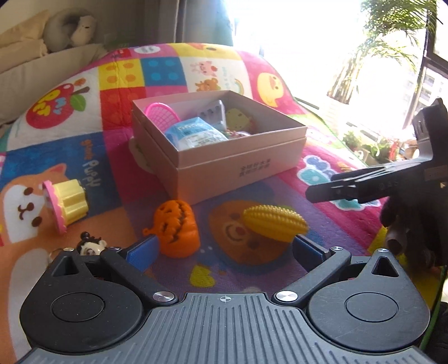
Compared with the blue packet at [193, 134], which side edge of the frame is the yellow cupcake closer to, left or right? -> Left.
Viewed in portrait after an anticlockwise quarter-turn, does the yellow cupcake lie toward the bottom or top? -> Bottom.
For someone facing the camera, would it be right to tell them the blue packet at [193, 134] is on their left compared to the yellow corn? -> No.
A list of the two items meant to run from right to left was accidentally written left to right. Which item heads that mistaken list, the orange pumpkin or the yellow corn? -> The orange pumpkin.
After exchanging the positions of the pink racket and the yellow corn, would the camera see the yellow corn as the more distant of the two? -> Yes.
